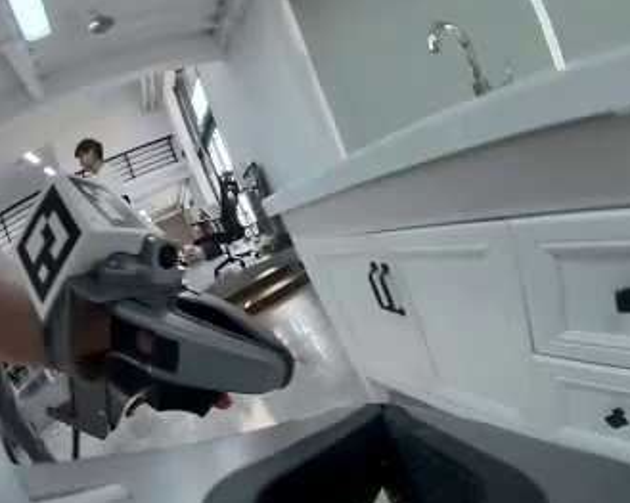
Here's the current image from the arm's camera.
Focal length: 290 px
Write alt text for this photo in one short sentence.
A tilted view of a hand holding a grey gripper device beside white cabinets, with a person in the background.
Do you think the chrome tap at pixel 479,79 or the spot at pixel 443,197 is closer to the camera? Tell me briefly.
The spot at pixel 443,197, by the look of it.
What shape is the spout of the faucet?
Curved, like a gooseneck
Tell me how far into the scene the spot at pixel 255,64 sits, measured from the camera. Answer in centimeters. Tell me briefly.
270.4 cm or so.
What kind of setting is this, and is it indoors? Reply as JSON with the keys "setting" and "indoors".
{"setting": "kitchen-style counter area in a large open room", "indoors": true}
